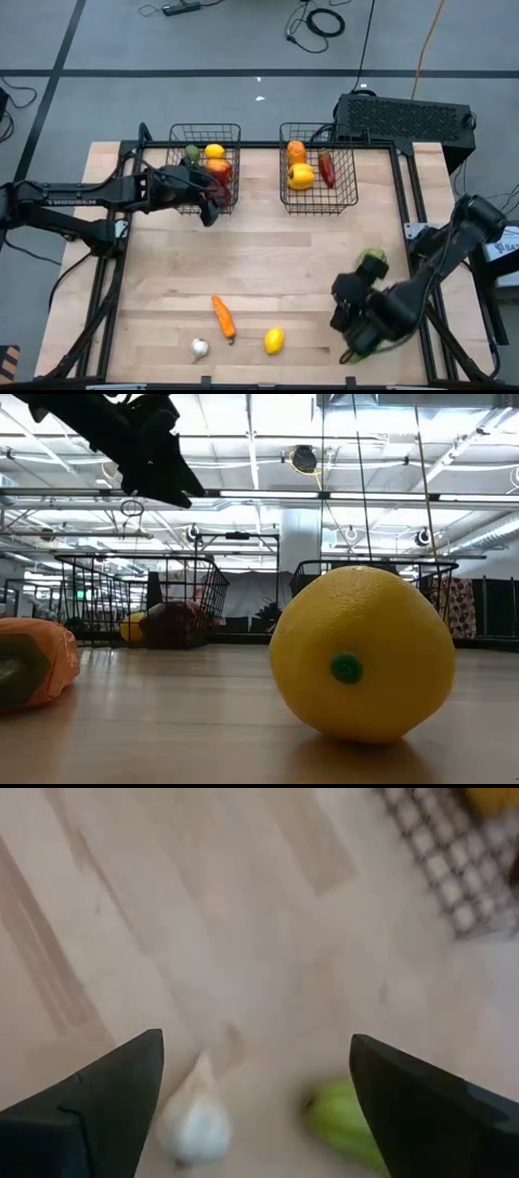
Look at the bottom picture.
Sideways move to line up with the garlic @ (195, 1126), please. Reply in plain English.
Measured sideways from the fingers, the position of the garlic @ (195, 1126) is 1.2 in to the left.

How far forward is the garlic @ (195, 1126), measured from the fingertips along where the gripper points? Reply in plain English.
The remaining forward travel before the fingers are even with the garlic @ (195, 1126) is 2.6 in.

Looking through the gripper camera, what's the vertical distance between the gripper's aim line and the garlic @ (195, 1126)? Reply in plain English.
In the eye-in-hand camera, the up/down gap between the gripper's aim and the garlic @ (195, 1126) is 3.7 in down.

